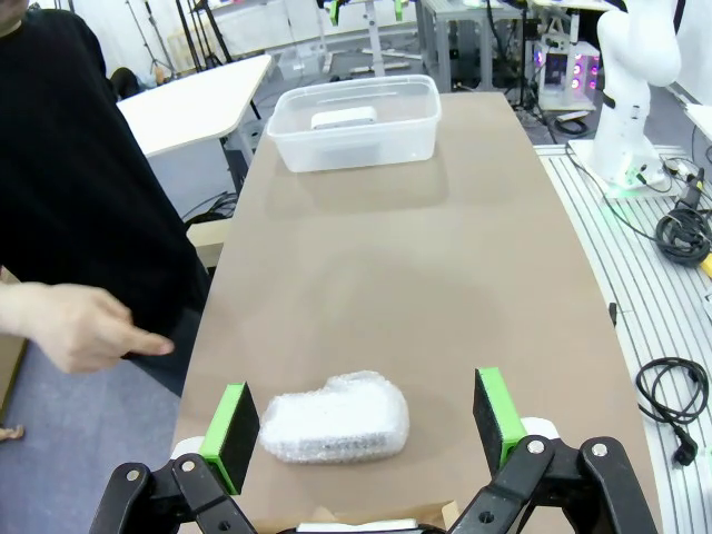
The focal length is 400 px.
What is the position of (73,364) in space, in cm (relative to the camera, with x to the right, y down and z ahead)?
(-28.5, 9.1, 32.6)

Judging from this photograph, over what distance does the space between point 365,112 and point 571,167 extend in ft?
1.757

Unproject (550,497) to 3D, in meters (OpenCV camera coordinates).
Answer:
(0.052, 0.061, 0.090)

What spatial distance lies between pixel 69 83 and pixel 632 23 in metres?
0.941

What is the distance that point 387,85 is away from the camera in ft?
2.653

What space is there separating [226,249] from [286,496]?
1.399ft

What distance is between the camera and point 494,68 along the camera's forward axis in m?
2.413

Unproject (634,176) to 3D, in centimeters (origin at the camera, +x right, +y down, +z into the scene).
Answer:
(65.0, -23.0, 78.2)

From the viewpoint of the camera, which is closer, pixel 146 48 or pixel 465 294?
pixel 465 294

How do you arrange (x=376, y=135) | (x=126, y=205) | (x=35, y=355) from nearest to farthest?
(x=126, y=205)
(x=376, y=135)
(x=35, y=355)

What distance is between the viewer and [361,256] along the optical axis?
2.036 ft

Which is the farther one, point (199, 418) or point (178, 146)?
point (178, 146)

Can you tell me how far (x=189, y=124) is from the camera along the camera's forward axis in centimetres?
105.5

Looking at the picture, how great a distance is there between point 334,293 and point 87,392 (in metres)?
1.727

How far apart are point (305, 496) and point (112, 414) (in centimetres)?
157.5

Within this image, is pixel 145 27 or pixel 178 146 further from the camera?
pixel 145 27

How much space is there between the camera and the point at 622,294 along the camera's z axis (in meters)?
0.648

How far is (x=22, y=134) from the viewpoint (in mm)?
348

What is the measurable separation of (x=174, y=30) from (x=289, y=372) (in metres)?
4.500

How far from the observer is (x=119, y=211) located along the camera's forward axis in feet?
1.799

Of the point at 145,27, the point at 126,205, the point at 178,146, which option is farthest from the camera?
the point at 145,27

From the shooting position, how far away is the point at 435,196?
0.685m

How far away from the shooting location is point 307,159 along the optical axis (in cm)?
75.3
